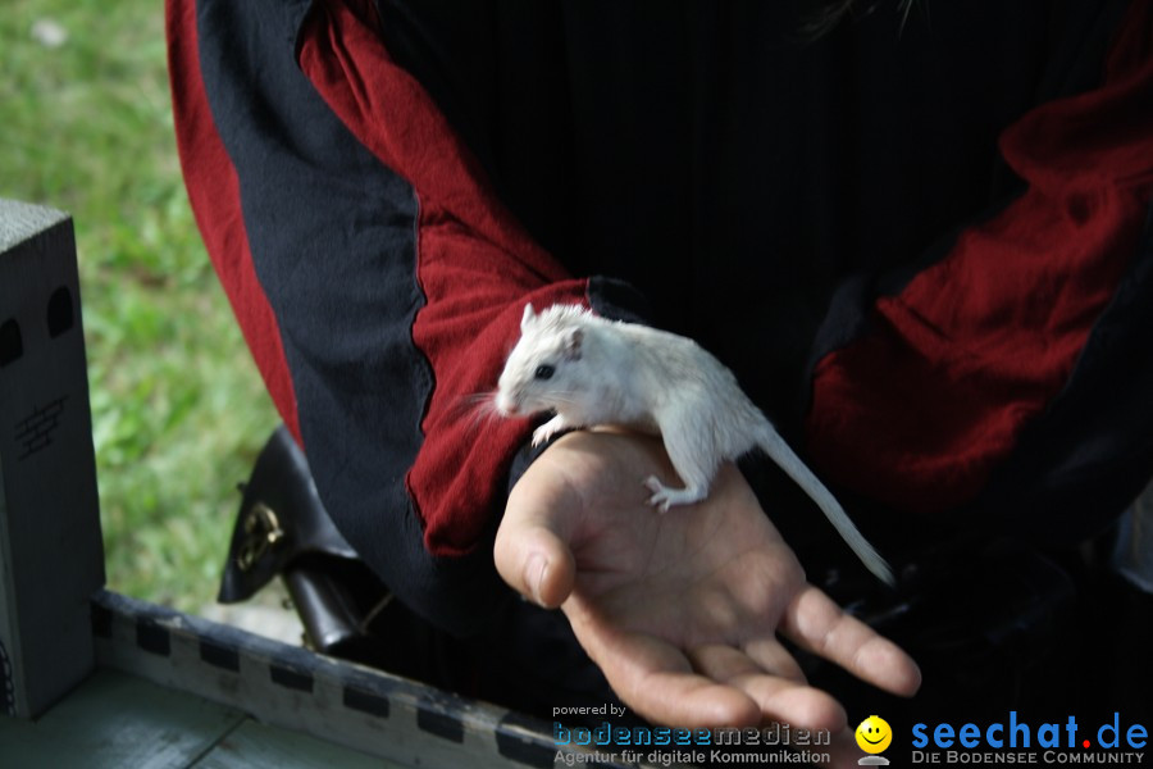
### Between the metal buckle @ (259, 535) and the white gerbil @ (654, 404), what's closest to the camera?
the white gerbil

